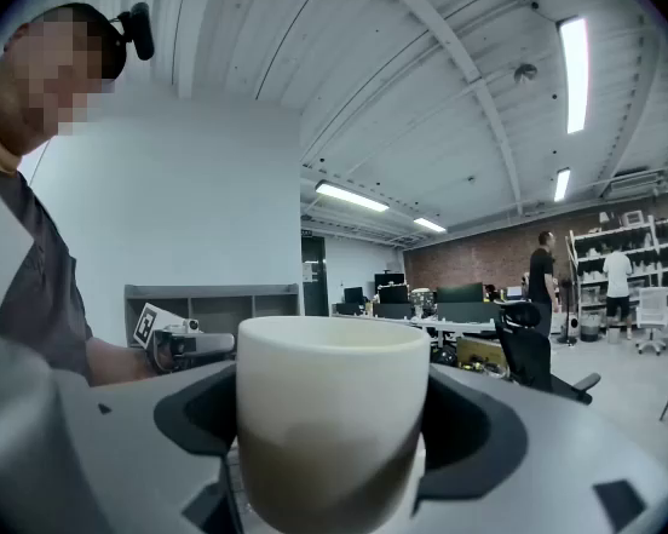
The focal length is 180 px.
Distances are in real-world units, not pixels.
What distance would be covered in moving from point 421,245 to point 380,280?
74.41 inches

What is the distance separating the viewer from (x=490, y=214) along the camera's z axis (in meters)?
3.657

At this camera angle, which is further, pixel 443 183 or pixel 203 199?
pixel 443 183

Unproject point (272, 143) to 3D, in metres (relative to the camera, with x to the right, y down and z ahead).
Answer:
(-0.463, -0.953, 1.221)

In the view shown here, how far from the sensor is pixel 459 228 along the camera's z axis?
4.448 metres

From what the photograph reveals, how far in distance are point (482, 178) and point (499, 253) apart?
227.6 cm

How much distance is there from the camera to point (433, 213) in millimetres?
3863

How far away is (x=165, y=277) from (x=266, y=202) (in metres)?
0.755

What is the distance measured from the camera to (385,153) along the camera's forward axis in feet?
6.652

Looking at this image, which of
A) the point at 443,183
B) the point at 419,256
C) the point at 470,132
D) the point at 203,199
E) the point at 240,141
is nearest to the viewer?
the point at 203,199

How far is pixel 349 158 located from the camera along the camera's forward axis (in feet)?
6.923

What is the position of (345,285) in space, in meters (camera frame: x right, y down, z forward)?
(0.300, 0.472, 4.713)

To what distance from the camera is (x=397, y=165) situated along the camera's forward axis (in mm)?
2249

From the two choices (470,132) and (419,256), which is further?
(419,256)

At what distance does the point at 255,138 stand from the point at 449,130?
1.973 m

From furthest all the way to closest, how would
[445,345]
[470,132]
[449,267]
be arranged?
[449,267] → [445,345] → [470,132]

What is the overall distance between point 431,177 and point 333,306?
3.378 metres

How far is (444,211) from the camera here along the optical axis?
368.8 cm

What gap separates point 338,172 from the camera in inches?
94.38

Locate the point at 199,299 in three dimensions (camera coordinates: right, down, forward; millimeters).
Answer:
(-691, 162, 798)

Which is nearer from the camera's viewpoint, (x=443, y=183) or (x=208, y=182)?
(x=208, y=182)

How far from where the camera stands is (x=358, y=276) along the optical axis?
16.365ft

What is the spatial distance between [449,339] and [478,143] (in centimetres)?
319.6
